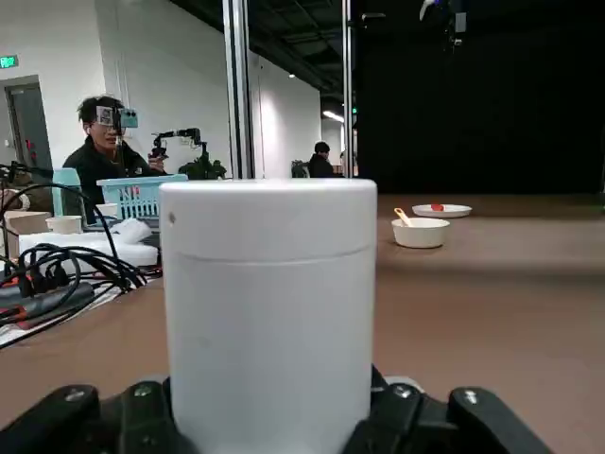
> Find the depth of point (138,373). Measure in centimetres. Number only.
33.5
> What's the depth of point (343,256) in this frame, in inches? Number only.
3.3
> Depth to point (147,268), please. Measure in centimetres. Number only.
65.5
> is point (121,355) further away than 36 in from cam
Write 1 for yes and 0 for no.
0
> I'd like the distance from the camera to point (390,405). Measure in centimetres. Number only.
10.0
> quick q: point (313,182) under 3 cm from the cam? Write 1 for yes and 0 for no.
0
